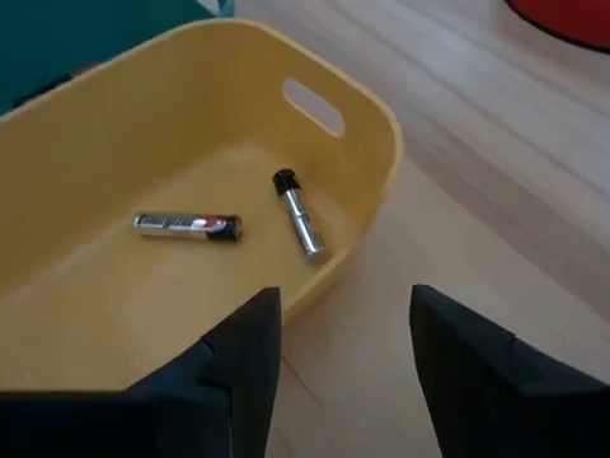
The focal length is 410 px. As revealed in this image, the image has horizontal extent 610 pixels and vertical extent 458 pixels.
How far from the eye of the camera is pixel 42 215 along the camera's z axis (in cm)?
15.3

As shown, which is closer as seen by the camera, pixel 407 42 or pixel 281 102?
pixel 281 102

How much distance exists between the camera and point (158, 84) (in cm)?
15.6

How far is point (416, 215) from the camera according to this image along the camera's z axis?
175mm

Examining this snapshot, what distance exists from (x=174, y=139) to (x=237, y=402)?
0.440ft

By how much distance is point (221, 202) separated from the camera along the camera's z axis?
178mm

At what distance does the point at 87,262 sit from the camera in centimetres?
16.5

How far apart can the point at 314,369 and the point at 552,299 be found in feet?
0.297

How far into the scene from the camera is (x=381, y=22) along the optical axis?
24.9 centimetres

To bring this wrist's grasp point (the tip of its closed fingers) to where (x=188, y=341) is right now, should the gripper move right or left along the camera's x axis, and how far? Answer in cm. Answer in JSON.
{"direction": "left", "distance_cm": 5.1}

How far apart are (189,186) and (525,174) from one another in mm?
148

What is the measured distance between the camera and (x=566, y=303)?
15.1 cm

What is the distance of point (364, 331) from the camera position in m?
0.150

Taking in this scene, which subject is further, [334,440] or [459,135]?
[459,135]

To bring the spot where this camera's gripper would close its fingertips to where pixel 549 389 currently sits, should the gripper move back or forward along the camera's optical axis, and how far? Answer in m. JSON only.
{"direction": "back", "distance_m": 0.052}

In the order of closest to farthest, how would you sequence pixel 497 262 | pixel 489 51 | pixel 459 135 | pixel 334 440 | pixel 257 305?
pixel 257 305 → pixel 334 440 → pixel 497 262 → pixel 459 135 → pixel 489 51

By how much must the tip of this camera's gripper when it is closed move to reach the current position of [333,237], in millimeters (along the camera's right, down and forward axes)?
(2, -16, 55)

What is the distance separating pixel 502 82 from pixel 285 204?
0.445 feet

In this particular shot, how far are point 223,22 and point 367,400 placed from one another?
14.4 cm

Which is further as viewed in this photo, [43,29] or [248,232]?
[43,29]

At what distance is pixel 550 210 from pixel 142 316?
16.8cm

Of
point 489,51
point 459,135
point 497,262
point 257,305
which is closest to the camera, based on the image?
point 257,305

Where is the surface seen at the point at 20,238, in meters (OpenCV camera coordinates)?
(-0.106, 0.004, 0.151)

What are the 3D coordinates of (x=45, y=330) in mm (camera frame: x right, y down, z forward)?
(-97, 38, 152)

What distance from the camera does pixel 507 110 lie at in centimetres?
20.4

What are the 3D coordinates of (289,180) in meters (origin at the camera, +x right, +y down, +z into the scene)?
(-0.007, -0.020, 0.174)

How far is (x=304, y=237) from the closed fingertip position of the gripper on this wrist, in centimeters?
5.5
